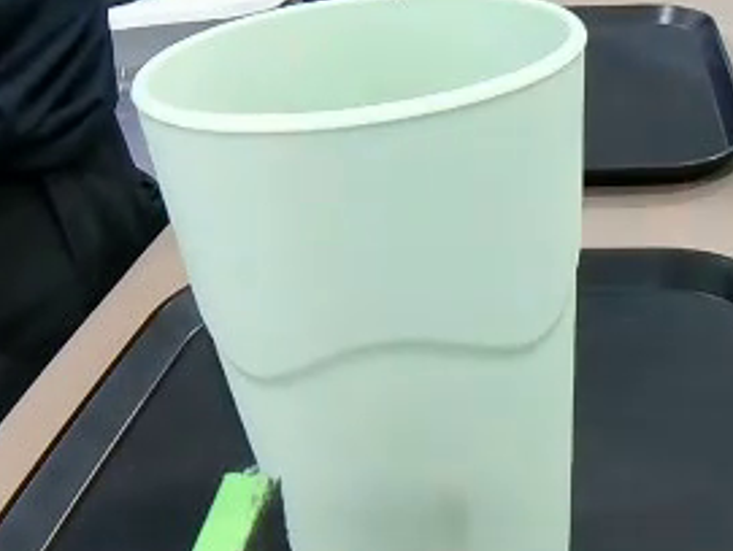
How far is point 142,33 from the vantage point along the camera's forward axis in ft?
3.502

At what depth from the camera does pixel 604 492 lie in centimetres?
28.9

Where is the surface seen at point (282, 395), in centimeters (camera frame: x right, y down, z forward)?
(-1.6, 2.3, 18.5)

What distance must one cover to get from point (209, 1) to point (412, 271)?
37.51 inches

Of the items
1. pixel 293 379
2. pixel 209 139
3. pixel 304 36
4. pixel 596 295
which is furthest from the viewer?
pixel 596 295

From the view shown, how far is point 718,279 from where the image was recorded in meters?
0.378

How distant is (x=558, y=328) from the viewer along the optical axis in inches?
7.52

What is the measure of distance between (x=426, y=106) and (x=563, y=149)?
35 millimetres

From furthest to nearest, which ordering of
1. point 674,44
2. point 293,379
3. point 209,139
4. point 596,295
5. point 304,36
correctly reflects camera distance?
point 674,44, point 596,295, point 304,36, point 293,379, point 209,139

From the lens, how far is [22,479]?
324 millimetres

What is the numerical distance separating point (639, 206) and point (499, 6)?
29.2 centimetres

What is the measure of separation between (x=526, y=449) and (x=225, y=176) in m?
0.086

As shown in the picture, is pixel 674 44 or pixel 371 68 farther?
pixel 674 44

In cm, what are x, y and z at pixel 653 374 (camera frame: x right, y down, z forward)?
(10.1, 3.6, 33.9)

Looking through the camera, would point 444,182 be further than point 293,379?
No

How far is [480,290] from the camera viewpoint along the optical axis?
17.0 centimetres

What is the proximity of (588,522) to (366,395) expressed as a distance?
13.0 centimetres

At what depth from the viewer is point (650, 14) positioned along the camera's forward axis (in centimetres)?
74.8

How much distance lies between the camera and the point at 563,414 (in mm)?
205

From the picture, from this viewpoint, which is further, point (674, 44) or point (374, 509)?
point (674, 44)

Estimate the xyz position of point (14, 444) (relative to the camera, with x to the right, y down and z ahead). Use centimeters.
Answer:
(-13.7, 6.5, 35.9)

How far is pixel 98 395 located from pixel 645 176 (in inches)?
11.19

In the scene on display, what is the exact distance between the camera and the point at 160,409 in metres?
0.365
